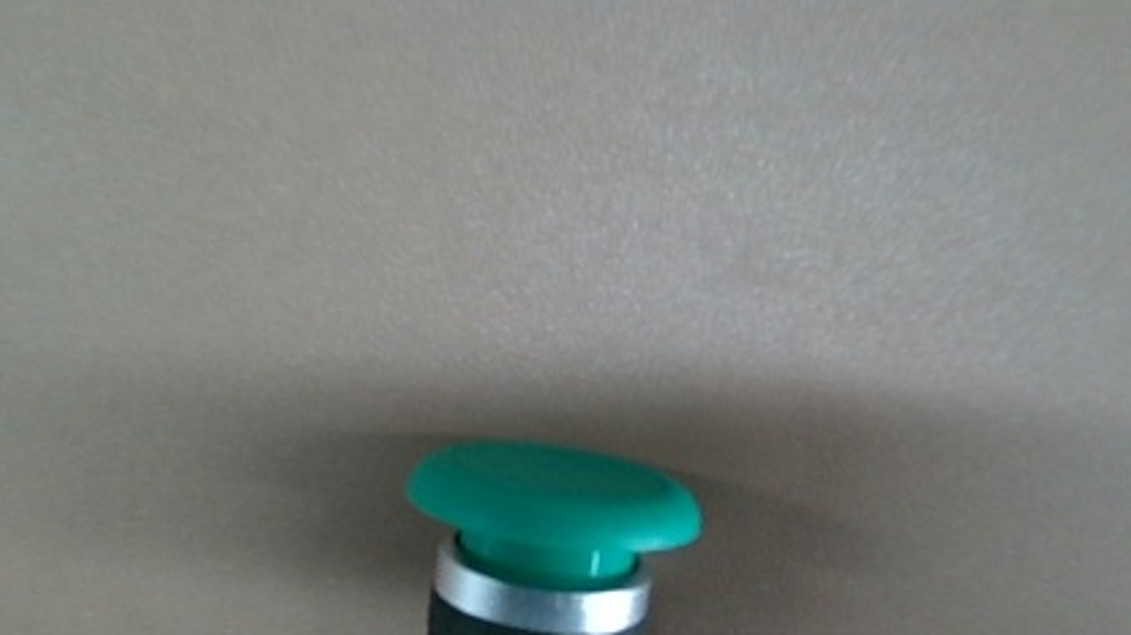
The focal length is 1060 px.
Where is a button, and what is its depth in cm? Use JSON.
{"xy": [549, 505], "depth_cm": 13.6}
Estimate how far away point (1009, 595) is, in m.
0.156
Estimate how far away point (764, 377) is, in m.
0.156
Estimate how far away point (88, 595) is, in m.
0.168
